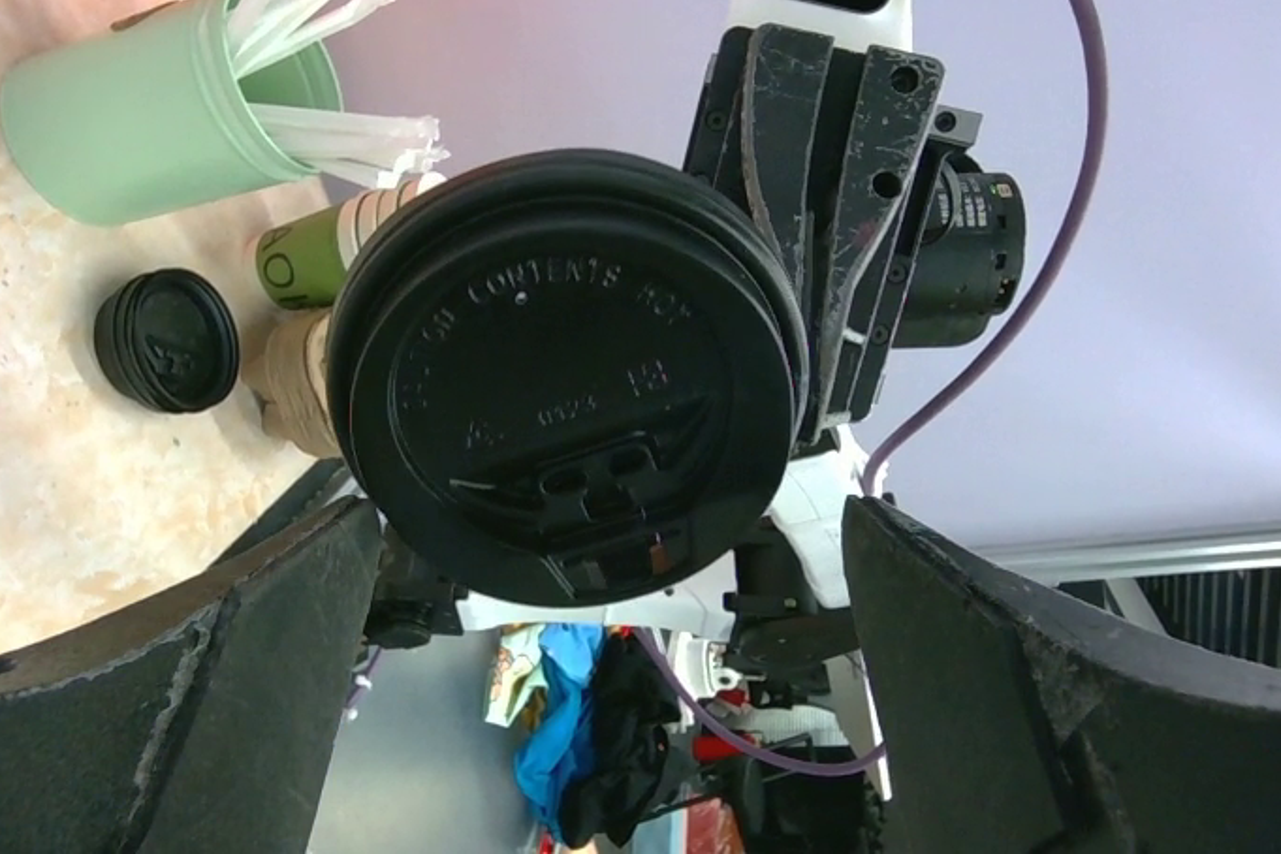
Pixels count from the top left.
If this picture were projected onto a translucent screen, which side would the black lid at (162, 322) be on for someone watching from behind it: left or right?
Answer:
right
Treating the image as a 2D array with row 0 at the bottom, is the black lid in a lower-numbered row than the green cup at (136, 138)?
Answer:
yes
With scissors working down from the picture's top, which of the black lid or the green cup do they reach first?
Answer:
the green cup
